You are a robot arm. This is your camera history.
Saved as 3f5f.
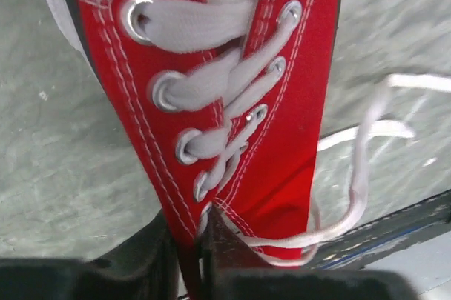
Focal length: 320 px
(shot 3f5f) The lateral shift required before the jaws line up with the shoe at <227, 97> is 1.2 cm to the right.
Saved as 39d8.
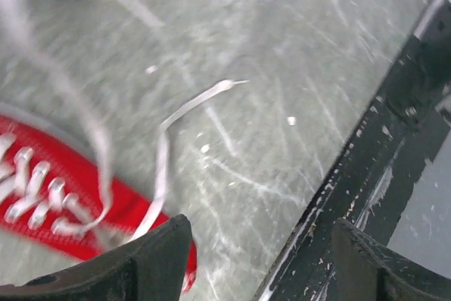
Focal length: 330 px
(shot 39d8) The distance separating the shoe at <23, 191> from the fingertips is 21.1 cm.
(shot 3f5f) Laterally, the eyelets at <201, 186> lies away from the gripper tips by 0.5 cm to the right.
